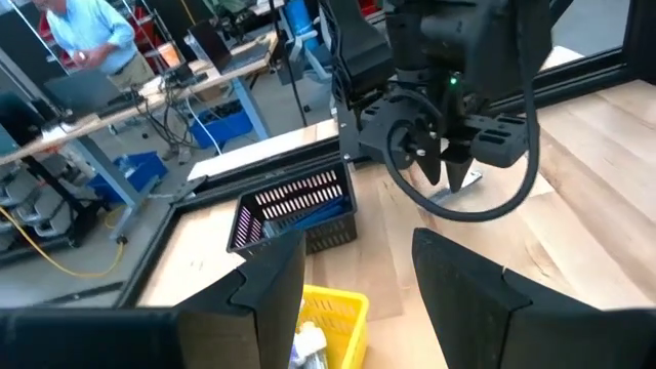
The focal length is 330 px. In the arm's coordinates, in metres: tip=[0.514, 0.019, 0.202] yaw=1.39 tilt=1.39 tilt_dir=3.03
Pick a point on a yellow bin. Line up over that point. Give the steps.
Yellow bin: pixel (335, 308)
Where the gripper would land: below the image
Offset right in the image ≈ -0.060 m
Offset up in the image ≈ 0.104 m
Image right, in the arm's axes = (cos(yaw), sin(yaw)) = (cos(1.39), sin(1.39)) = (0.180, 0.984)
Image up, in the arm's axes = (-sin(yaw), cos(yaw)) = (-0.984, 0.180)
Move = offset right × image right + offset up × image up = -0.060 × (0.180, 0.984) + 0.104 × (-0.984, 0.180) = (-0.113, -0.040) m
New position = tip + move = (0.514, 0.019) + (-0.113, -0.040) = (0.401, -0.021) m
Length of the move = √((-0.113)² + (-0.040)²) = 0.120 m
Already lined up (within 0.02 m)? 0.120 ≥ 0.02, so no
